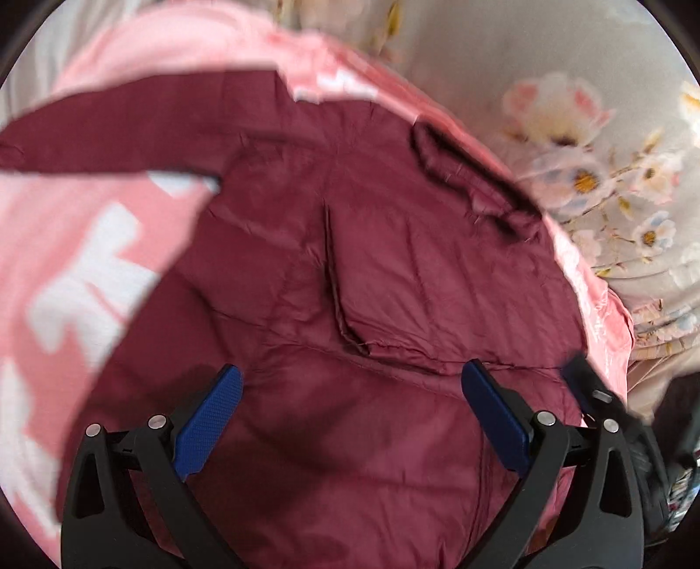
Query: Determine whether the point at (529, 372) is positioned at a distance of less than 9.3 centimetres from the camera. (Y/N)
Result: N
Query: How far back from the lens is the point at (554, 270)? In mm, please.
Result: roughly 349 millimetres
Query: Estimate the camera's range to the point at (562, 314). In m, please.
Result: roughly 0.317 metres
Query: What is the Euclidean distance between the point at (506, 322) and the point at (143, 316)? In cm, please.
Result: roughly 29.8 centimetres
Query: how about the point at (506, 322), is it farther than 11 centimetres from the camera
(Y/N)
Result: Y
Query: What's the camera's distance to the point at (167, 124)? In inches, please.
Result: roughly 6.6 inches
